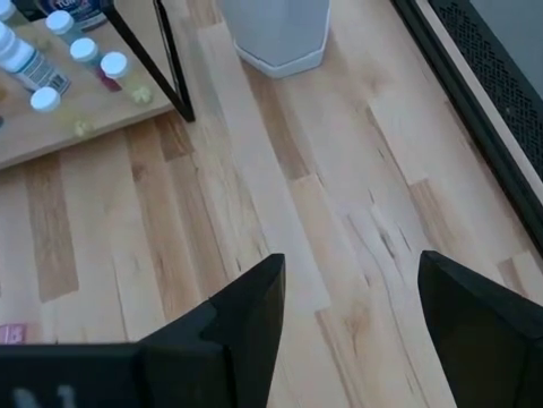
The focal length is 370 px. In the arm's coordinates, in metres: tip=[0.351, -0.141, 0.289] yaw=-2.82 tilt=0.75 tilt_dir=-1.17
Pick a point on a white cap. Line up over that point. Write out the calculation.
White cap: pixel (45, 100)
Going straight down, the gripper lands at: (350, 333)
Gap right in the picture ≈ -0.298 m
Gap up in the picture ≈ 0.213 m
Picture right, in the arm's axes = (cos(yaw), sin(yaw)) = (cos(-2.82), sin(-2.82)) = (-0.949, -0.316)
Picture up, in the arm's axes = (-sin(yaw), cos(yaw)) = (0.316, -0.949)
Move = gap right × picture right + gap up × picture up = -0.298 × (-0.949, -0.316) + 0.213 × (0.316, -0.949) = (0.350, -0.108) m
New position = tip + move = (0.351, -0.141) + (0.350, -0.108) = (0.701, -0.249) m
Length of the move = √(0.350² + (-0.108)²) = 0.366 m
Lined up before the move (within 0.02 m)? 0.366 ≥ 0.02, so no
